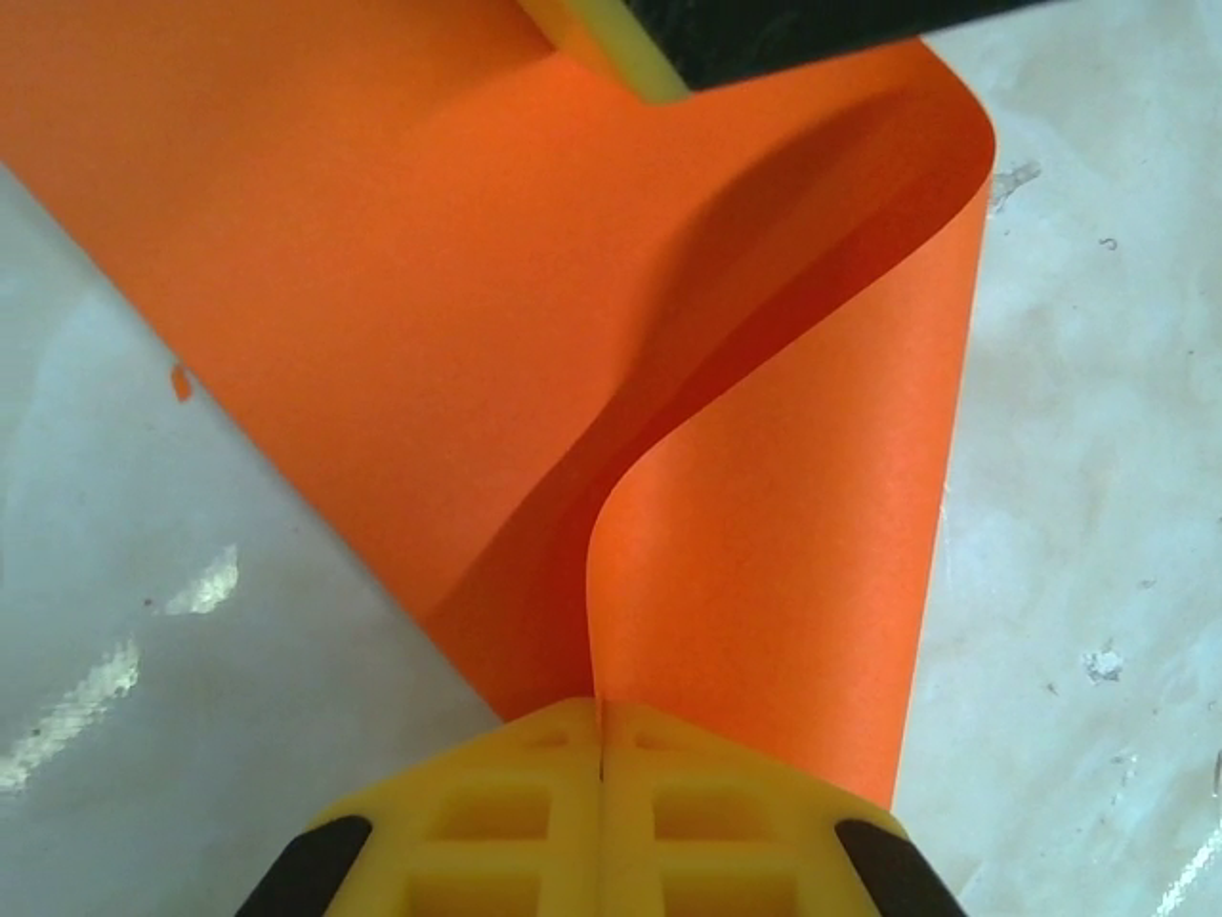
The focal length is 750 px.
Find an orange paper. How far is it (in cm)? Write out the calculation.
Location: (503, 300)
Edges: (136, 305), (950, 430)
Size in pixels = √((950 − 136)² + (430 − 305)²) = 824 px
Actual size ≈ 10.5 cm
Distance from the camera = focal length × actual size ÷ size in pixels = 750 × 10.5 ÷ 824 = 9.6 cm
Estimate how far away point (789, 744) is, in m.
0.10
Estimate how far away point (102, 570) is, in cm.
8.1
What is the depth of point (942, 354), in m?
0.11
